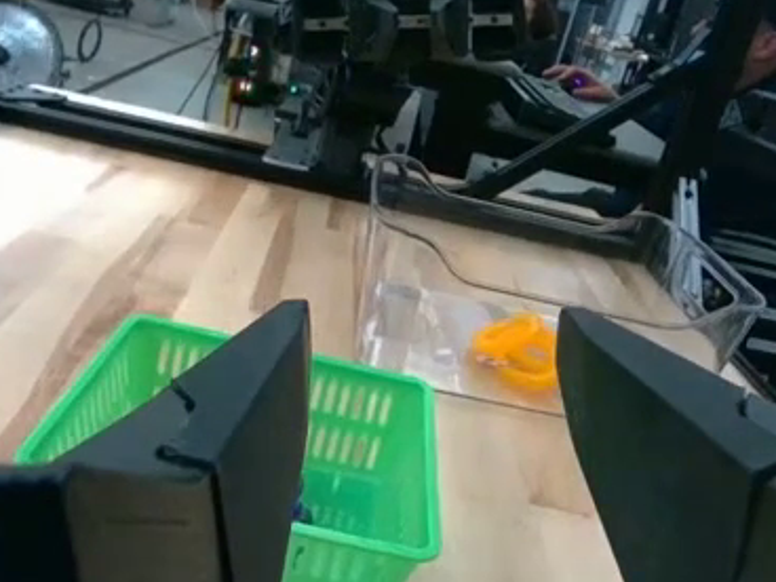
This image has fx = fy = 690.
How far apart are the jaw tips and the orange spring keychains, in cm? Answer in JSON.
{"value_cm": 36.3}
